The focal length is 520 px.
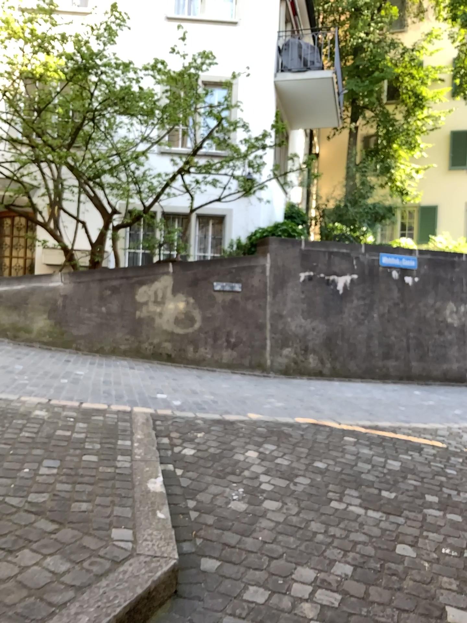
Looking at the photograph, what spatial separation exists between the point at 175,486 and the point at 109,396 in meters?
1.83

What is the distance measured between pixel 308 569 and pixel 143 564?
2.26 ft

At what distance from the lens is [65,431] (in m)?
3.23

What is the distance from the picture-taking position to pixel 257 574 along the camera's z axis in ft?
6.92

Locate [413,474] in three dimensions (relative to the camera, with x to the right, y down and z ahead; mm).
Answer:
(1105, 1017, 3227)

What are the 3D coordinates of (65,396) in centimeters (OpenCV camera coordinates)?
(-139, 71, 429)

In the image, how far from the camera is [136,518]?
7.38 ft

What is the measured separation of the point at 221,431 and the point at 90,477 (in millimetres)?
1336

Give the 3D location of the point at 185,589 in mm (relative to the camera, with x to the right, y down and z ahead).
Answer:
(-192, 1078, 2020)

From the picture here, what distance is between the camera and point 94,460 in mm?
2822

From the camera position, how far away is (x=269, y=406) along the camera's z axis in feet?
15.9

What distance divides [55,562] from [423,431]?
3508 millimetres

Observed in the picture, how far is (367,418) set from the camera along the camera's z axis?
4797 millimetres

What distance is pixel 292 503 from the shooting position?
274cm

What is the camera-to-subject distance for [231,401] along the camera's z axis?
192 inches

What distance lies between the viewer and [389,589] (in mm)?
2043
